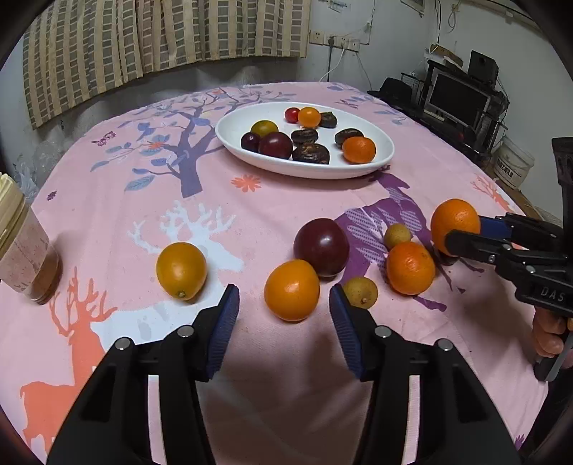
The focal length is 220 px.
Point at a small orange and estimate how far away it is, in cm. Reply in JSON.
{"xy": [292, 290], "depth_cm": 12.4}
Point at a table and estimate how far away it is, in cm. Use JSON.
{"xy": [118, 200], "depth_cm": 20.6}
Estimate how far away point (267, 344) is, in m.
0.127
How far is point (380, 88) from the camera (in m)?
1.026
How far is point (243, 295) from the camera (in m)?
0.149
